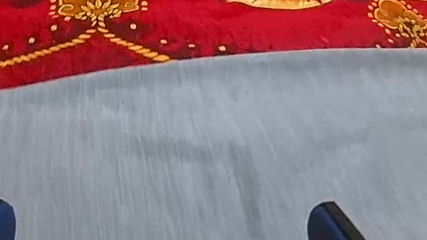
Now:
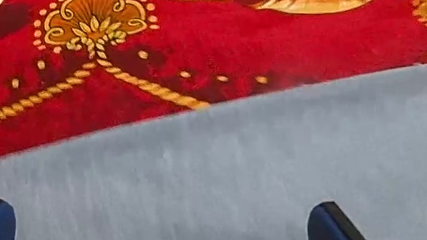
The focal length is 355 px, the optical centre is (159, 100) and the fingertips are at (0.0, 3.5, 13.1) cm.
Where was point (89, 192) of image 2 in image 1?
[81, 112]
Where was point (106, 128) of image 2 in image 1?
[99, 70]
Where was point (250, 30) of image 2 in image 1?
[220, 16]
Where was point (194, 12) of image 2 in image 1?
[177, 0]
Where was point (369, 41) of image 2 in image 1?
[321, 30]
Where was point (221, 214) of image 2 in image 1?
[180, 132]
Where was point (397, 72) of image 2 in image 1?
[344, 51]
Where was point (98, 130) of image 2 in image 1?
[92, 72]
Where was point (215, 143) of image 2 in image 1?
[180, 86]
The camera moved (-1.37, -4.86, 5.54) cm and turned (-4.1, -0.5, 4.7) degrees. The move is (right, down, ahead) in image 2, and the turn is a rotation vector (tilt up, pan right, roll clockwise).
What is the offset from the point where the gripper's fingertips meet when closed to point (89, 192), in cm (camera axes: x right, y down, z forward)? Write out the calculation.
Same point in image 1: (81, 112)
Lens distortion: small
Without the rotation = (81, 112) rotated by (4.1, 0.5, -4.7) degrees = (84, 93)
Parallax in y = 93 - 192 = -99 px
Pixels from centre = 93 - 100 = -7 px
Depth = (focal length * move down - pixels from centre * move ahead) / parallax = (355 * (-4.86) - (-7) * 5.54) / (-99) = (-1725.3 - (-38.78)) / (-99) = -1686.52 / (-99) = 17.0 cm
Right of the camera: about -3.5 cm
Down from the camera: about 4.6 cm
From the fingertips = (right, down, depth) - fingertips = (-3.5, 4.6, 17.0) - (0.0, 3.5, 13.1) = (-3.5, 1.1, 3.9) cm
Is that point where the fingertips would close? no
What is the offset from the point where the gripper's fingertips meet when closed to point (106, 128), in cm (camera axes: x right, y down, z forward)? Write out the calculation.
Same point in image 1: (99, 70)
Lens distortion: small
Without the rotation = (99, 70) rotated by (4.1, 0.5, -4.7) degrees = (98, 49)
Parallax in y = 49 - 128 = -79 px
Pixels from centre = 49 - 100 = -51 px
Depth = (focal length * move down - pixels from centre * move ahead) / parallax = (355 * (-4.86) - (-51) * 5.54) / (-79) = (-1725.3 - (-282.54)) / (-79) = -1442.76 / (-79) = 18.3 cm
Right of the camera = (x - centre x) * depth / focal length = (106 - 159) * 18.3 / 355 = -2.7 cm
Down from the camera = (y - centre y) * depth / focal length = (128 - 100) * 18.3 / 355 = 1.4 cm
From the fingertips = (right, down, depth) - fingertips = (-2.7, 1.4, 18.3) - (0.0, 3.5, 13.1) = (-2.7, -2.1, 5.2) cm
Is that point where the fingertips would close? no
